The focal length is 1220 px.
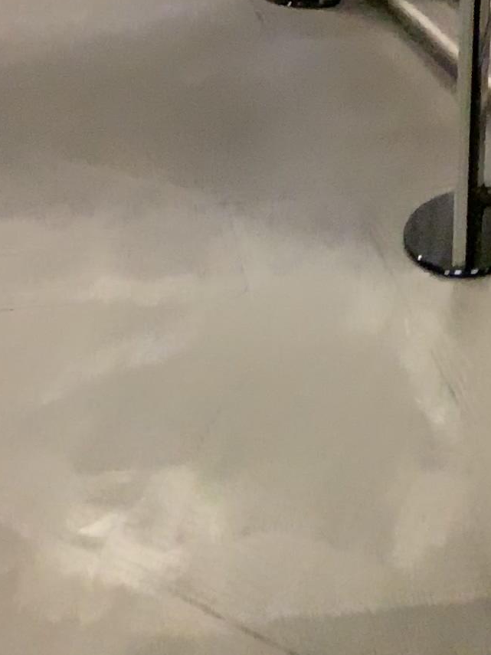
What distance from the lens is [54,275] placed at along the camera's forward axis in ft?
13.2

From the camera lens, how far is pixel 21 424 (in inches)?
125

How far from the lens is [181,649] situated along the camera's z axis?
2364mm

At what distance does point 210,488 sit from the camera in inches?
113

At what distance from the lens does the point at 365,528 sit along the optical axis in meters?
2.69

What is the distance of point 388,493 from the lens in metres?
2.80

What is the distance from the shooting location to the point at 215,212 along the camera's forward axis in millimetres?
4490

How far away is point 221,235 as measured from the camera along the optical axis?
4285 mm

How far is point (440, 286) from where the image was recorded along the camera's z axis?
379cm
